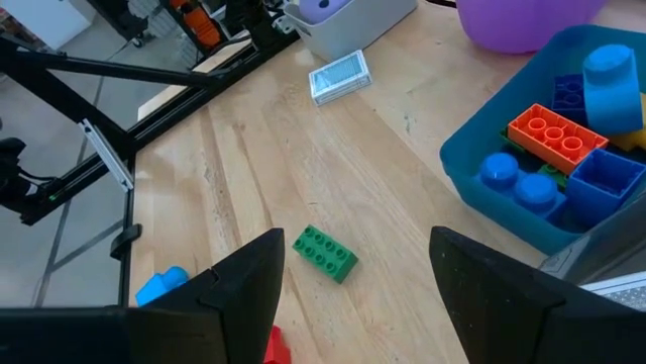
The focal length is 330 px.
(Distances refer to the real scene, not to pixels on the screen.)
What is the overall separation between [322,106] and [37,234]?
2.944 meters

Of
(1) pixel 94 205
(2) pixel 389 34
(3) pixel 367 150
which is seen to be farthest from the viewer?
(1) pixel 94 205

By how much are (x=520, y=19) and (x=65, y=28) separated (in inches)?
225.52

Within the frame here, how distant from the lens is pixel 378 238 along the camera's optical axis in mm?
332

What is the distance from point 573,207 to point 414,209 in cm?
13.2

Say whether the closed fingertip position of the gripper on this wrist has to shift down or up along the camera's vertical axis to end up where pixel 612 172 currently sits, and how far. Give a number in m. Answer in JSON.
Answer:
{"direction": "up", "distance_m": 0.027}

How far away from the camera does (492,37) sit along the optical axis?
371 mm

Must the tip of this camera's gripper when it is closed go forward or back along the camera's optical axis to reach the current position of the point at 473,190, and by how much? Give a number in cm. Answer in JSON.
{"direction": "forward", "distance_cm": 16.0}

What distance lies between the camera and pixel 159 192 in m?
0.549

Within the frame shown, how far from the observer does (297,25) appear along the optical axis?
522 mm

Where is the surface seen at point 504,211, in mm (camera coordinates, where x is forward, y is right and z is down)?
(258, 143, 22)

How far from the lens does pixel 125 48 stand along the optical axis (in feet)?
12.567

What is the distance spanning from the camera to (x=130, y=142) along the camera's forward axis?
657 mm

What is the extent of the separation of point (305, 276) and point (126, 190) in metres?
0.436

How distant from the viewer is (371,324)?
0.943 ft

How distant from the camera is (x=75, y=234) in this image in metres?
2.210

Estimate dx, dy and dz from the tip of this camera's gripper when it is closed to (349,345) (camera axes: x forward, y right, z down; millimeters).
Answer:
(176, 11, 123)

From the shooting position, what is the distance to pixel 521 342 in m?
0.063

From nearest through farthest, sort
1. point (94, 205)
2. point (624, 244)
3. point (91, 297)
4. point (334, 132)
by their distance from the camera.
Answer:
point (624, 244), point (334, 132), point (91, 297), point (94, 205)

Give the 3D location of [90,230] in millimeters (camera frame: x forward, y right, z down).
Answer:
(2152, -1567, 306)

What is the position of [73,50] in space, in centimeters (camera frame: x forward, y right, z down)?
(469.4, -367.3, -195.3)

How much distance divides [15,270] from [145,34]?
9.063 ft

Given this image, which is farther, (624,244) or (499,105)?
(499,105)

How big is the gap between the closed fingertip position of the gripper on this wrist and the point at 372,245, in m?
0.228

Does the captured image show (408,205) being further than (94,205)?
No

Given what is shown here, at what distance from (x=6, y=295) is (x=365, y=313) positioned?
2869mm
